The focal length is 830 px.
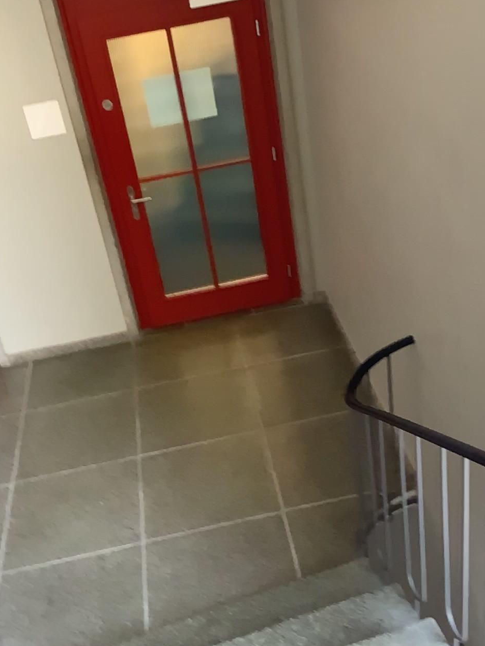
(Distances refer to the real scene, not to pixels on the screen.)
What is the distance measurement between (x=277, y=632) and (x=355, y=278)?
80.1 inches

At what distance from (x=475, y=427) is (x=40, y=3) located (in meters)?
3.39

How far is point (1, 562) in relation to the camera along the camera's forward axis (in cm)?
413

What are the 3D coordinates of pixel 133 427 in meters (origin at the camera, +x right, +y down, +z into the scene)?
(-0.66, 0.63, 4.98)

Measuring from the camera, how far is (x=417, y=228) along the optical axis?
3.28 meters

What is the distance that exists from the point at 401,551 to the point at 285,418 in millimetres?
1443

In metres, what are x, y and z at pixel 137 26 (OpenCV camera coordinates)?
(-0.62, -1.74, 4.91)

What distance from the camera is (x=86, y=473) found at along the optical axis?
15.3 feet

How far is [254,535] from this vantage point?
408cm

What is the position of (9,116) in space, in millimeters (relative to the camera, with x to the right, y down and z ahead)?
(-1393, -1236, 4970)

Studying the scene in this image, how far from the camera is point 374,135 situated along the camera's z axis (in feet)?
11.9

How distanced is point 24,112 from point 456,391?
10.4ft

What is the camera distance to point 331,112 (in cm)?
445

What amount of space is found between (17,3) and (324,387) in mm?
2810

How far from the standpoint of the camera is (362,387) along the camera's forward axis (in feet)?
14.6

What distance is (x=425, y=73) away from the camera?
2812 mm

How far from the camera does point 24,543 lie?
13.9 feet
